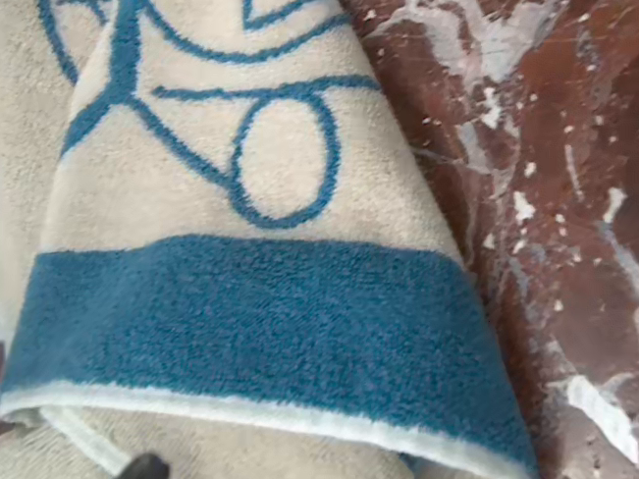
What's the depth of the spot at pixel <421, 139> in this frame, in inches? 8.9 in from the camera.
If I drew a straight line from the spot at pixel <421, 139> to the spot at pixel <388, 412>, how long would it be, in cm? About 8.5 cm apart.
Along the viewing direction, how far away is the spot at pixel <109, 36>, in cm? About 26.1 cm.
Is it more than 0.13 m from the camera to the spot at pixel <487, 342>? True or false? true
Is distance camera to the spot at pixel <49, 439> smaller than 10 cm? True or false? false
